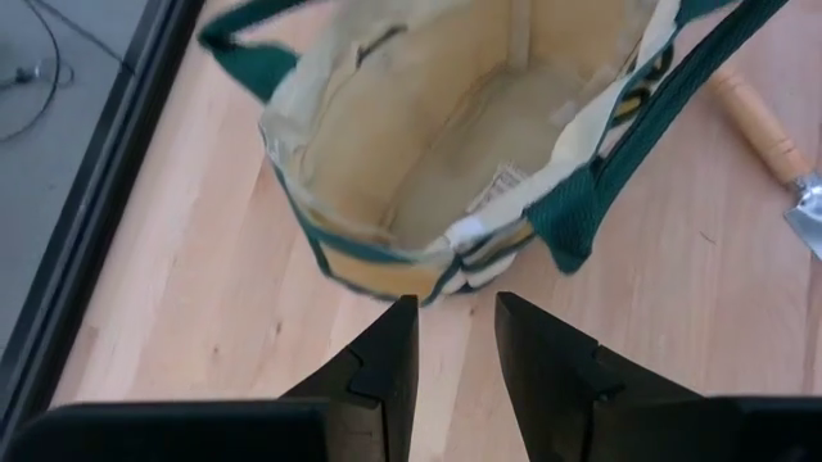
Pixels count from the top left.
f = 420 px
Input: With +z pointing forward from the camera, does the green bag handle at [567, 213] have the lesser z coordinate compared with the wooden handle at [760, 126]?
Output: yes
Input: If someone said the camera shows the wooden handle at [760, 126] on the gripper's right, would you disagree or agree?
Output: agree
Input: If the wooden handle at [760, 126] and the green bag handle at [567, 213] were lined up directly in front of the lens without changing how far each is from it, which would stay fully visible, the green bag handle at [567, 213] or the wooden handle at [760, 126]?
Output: the green bag handle
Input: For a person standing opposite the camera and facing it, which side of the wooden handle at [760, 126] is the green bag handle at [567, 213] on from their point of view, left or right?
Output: right
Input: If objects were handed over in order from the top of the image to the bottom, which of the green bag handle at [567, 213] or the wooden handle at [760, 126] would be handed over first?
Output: the wooden handle
